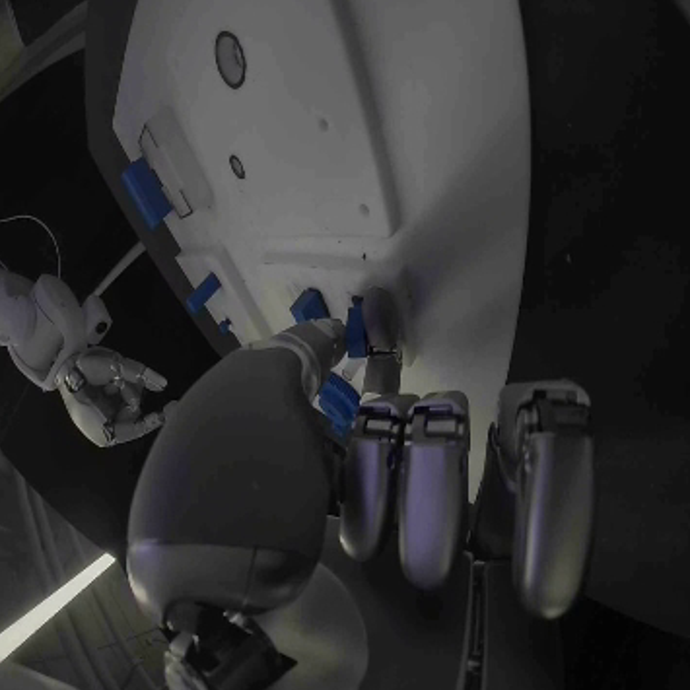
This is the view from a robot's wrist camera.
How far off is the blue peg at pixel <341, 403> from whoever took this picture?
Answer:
24.9 centimeters
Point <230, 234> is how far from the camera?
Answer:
20.7 centimeters
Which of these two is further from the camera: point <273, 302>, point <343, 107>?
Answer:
point <273, 302>
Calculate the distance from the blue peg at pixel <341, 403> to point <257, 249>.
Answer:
13.4 centimeters
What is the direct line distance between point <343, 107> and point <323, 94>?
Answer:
0.9 centimeters
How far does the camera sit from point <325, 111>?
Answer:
8.5 centimeters
